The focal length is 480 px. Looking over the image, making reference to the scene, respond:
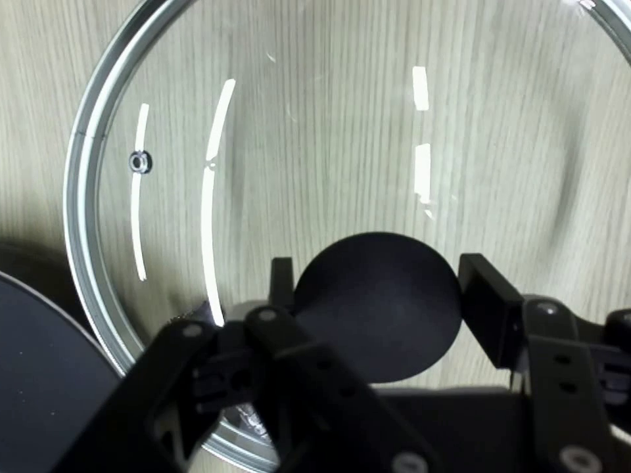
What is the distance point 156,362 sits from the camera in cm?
10.1

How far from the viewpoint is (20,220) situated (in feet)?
1.099

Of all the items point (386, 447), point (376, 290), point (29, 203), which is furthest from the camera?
point (29, 203)

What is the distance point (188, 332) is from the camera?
0.113 metres

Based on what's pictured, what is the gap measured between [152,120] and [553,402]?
0.278 m

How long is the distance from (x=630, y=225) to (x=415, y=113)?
13.9 centimetres

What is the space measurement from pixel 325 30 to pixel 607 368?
0.719 feet

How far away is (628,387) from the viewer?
121mm

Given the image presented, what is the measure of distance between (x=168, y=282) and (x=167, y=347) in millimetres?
242

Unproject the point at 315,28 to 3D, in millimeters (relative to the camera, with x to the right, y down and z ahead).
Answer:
(0, -117, 270)

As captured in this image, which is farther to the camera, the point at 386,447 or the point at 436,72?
the point at 436,72

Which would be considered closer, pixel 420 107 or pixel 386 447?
pixel 386 447

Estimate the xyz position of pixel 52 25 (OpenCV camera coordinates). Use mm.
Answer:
(-162, -130, 286)

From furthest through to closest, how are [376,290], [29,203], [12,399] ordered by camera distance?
[12,399]
[29,203]
[376,290]

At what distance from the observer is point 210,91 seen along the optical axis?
288 mm

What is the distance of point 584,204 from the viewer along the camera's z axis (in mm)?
286

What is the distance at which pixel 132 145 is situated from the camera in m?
0.306

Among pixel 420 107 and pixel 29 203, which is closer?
pixel 420 107

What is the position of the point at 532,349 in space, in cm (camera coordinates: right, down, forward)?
(4.4, 2.3, 9.9)

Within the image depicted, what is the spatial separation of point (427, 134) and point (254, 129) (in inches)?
4.08

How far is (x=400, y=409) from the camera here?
0.295 feet

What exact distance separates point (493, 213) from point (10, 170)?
321mm

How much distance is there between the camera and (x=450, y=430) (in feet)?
0.280
